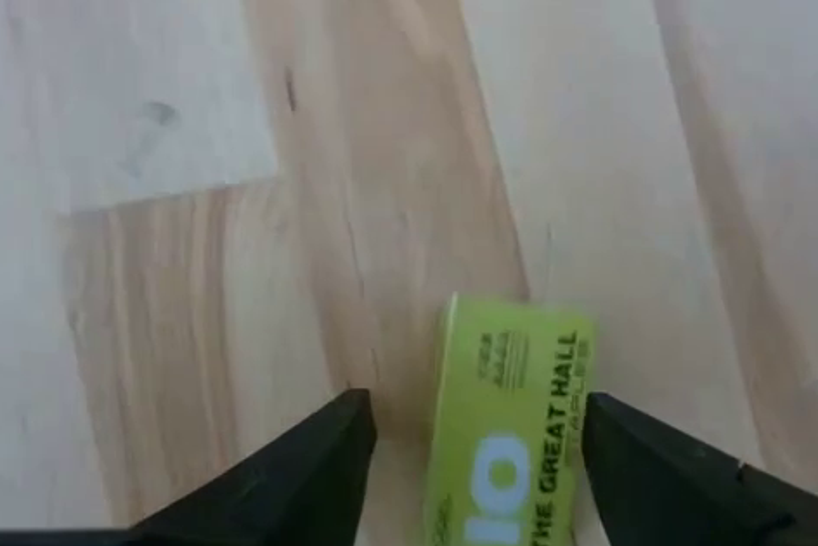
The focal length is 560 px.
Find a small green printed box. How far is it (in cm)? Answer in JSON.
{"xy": [517, 347], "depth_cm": 10.0}
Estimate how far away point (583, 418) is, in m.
0.103
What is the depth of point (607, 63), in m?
0.122
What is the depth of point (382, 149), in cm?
11.3
